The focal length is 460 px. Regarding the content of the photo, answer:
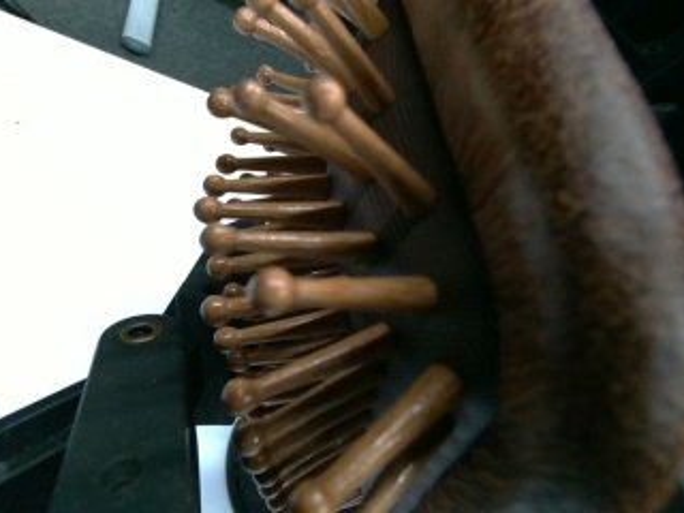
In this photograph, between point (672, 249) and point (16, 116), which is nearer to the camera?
point (672, 249)

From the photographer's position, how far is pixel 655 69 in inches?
43.08

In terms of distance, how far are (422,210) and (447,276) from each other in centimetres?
1.0

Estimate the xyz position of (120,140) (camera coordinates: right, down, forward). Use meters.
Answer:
(-0.126, -0.066, 0.259)

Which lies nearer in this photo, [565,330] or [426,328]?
[565,330]

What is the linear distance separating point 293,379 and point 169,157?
9.20 inches

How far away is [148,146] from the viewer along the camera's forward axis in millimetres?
268

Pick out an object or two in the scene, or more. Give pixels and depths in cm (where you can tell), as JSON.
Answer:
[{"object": "brush", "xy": [524, 266], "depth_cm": 5.0}, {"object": "round-tipped wooden bristles", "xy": [311, 289]}]

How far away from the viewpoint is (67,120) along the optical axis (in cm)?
24.5

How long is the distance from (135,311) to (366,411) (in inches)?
6.49

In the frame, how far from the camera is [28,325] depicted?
0.607 feet

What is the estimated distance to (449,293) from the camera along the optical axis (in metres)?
0.07

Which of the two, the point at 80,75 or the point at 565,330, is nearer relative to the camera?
the point at 565,330

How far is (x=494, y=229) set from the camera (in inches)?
2.12

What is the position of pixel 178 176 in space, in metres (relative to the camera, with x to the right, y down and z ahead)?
(-0.096, -0.047, 0.268)

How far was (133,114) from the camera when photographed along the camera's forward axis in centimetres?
27.6

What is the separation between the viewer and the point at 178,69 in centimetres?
119.8
